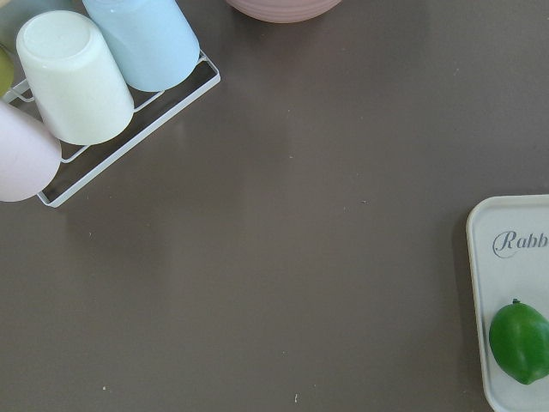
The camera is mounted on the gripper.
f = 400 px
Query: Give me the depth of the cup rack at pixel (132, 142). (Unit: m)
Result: 0.426m
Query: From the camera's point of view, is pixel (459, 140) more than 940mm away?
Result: No
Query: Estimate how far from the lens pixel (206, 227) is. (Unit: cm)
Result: 41.5cm
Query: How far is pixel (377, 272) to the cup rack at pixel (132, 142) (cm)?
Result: 29.0cm
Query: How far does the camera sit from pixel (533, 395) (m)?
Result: 0.388m
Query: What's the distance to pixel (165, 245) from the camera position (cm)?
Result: 41.1cm
